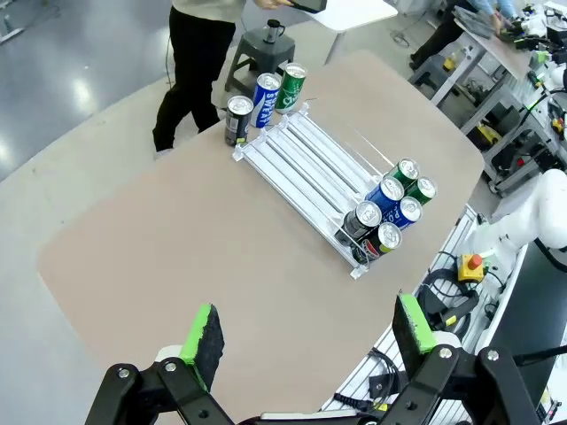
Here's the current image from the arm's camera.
[request] Camera-to-rack at <306, 168> range? Reply in plain English.
[reply] The rack at <306, 168> appears at a camera distance of 28.7 in.
[request] Camera-to-point at <249, 253> range? Reply in plain English.
[reply] The point at <249, 253> appears at a camera distance of 24.5 in.
[request] Camera-to-dark stool at <263, 45> range? Reply in plain English.
[reply] The dark stool at <263, 45> appears at a camera distance of 63.4 in.
